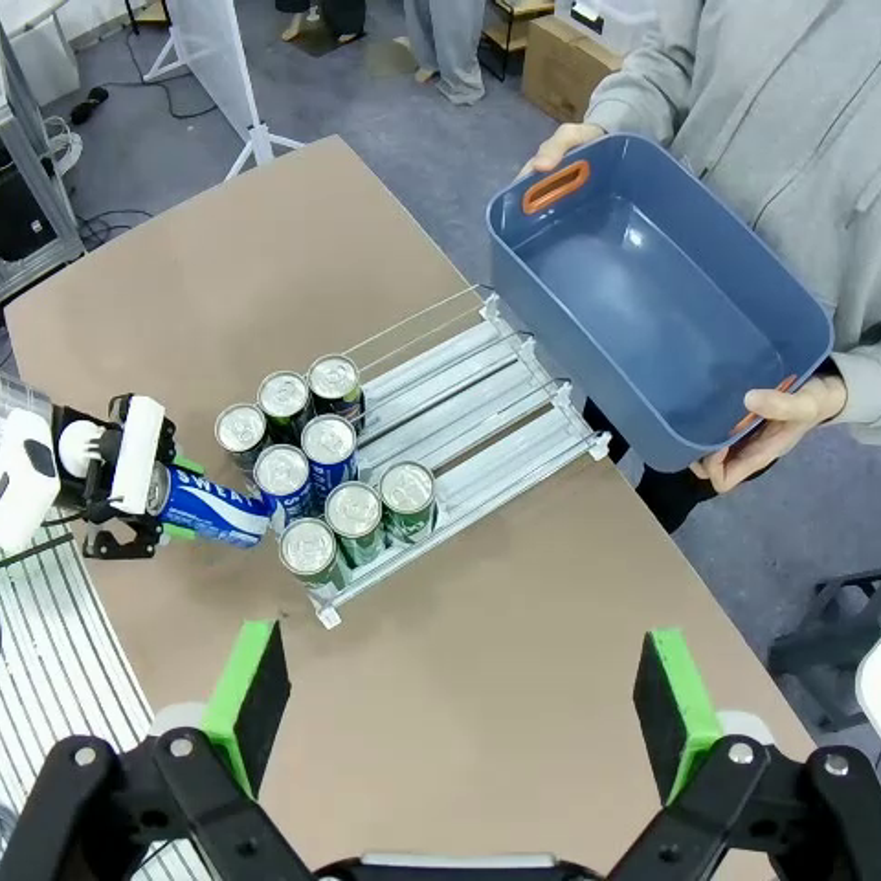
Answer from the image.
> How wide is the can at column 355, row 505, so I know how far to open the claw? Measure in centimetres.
4.6 cm
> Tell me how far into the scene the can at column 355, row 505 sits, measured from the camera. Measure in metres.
0.585 m
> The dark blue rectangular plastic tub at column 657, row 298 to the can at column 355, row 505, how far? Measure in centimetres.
34.8 cm
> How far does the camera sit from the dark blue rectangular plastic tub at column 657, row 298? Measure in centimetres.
60.4 cm
